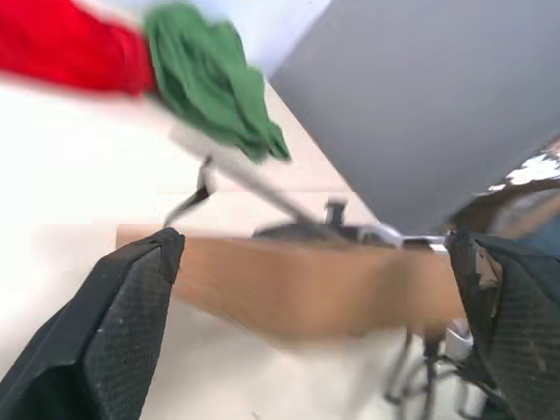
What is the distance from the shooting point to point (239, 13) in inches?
26.53

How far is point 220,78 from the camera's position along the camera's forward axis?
510mm

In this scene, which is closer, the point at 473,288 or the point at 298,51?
the point at 473,288

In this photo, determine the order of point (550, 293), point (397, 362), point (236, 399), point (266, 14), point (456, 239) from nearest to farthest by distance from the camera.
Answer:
1. point (550, 293)
2. point (456, 239)
3. point (236, 399)
4. point (397, 362)
5. point (266, 14)

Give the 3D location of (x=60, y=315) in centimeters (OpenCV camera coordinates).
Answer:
(-3.7, 1.8, 6.4)

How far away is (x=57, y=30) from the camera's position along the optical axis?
37.3cm

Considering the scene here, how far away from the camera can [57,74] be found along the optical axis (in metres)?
0.37

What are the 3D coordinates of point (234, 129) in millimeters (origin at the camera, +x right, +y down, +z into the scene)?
(-59, -105, 504)

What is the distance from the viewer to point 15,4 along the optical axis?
35.1 cm

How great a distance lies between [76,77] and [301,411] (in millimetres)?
375

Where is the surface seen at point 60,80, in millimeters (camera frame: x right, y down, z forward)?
(-213, -126, 372)

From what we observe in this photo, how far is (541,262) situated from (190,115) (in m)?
0.45

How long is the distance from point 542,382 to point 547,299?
0.01 meters

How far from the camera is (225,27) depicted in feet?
1.90

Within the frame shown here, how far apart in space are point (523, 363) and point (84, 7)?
48.1cm

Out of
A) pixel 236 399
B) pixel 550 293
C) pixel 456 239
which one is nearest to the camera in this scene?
pixel 550 293

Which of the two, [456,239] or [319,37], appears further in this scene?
[319,37]

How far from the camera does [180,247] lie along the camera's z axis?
0.342 ft

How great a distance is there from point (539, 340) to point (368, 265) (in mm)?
48

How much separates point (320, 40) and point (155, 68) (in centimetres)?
46.9

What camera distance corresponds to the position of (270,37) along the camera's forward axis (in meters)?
0.78

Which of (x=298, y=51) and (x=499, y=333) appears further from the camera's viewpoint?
(x=298, y=51)

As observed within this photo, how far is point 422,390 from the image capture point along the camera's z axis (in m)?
0.42
